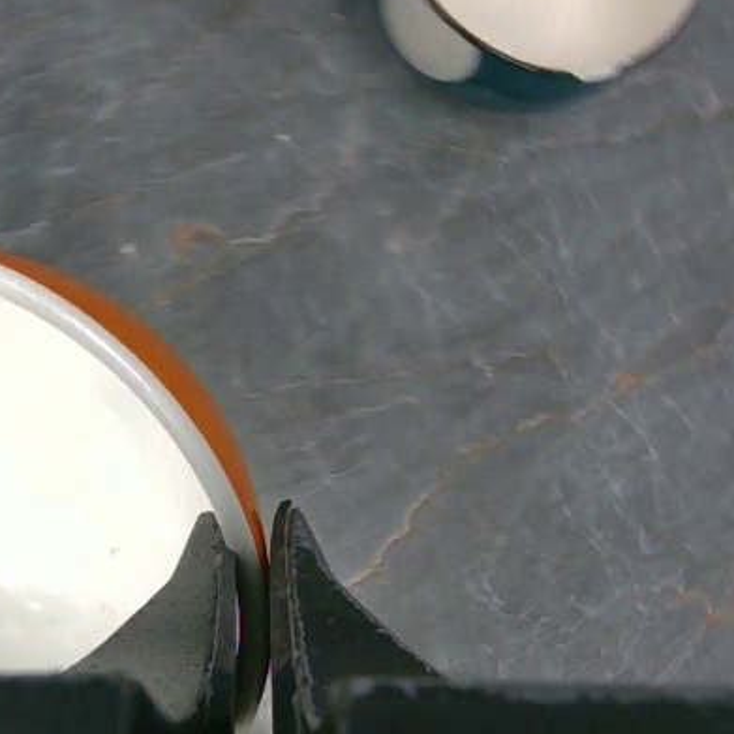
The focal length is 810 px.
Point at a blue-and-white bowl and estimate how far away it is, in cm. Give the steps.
Position in the image: (517, 44)
Edge pixels: (395, 45), (659, 45)
Span in the image = 659 - 395 = 264 px
Physical span ≈ 8.7 cm
Distance = focal length × physical span / span in the image = 810 × 8.7 / 264 = 26.7 cm
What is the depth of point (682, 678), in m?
0.32
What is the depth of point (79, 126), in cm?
29.5
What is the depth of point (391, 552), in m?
0.30
